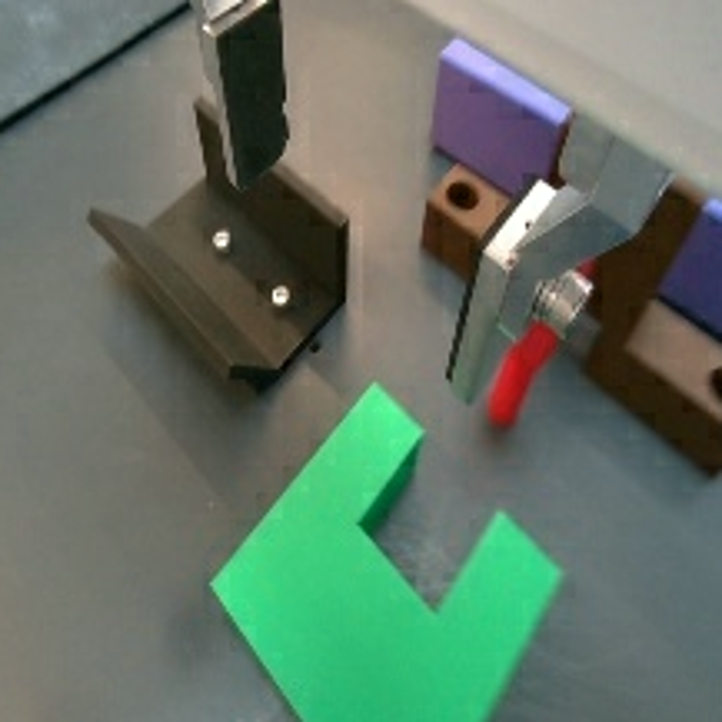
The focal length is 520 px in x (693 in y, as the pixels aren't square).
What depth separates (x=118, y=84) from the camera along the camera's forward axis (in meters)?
0.39

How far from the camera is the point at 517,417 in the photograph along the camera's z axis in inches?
10.86

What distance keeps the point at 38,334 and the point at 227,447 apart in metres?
0.13

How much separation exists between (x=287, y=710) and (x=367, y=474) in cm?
7.9

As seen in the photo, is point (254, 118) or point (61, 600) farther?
point (61, 600)

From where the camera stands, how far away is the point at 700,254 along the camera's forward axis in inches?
11.19

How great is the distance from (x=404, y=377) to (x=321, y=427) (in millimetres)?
50

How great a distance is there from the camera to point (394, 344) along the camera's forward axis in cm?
29.3

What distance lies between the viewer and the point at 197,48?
0.41m

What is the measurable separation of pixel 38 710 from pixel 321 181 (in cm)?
26.9

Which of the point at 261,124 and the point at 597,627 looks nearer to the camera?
the point at 261,124

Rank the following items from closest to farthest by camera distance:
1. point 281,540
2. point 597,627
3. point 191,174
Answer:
point 281,540, point 597,627, point 191,174

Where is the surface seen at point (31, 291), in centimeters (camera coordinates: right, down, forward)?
(-19.9, -3.2, 29.9)

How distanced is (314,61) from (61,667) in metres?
0.35

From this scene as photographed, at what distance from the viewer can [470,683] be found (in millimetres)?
191

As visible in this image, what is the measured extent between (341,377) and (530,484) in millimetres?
104

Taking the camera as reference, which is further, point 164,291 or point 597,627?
point 164,291

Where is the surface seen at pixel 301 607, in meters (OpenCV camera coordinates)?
(-0.023, 0.071, 0.200)

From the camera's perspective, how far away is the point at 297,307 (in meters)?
0.29

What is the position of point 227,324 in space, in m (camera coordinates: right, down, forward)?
(-0.072, -0.015, 0.277)

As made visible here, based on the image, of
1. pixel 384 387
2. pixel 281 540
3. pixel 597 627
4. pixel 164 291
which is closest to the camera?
pixel 281 540

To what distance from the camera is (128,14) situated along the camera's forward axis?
0.41m

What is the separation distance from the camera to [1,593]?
22.3 centimetres
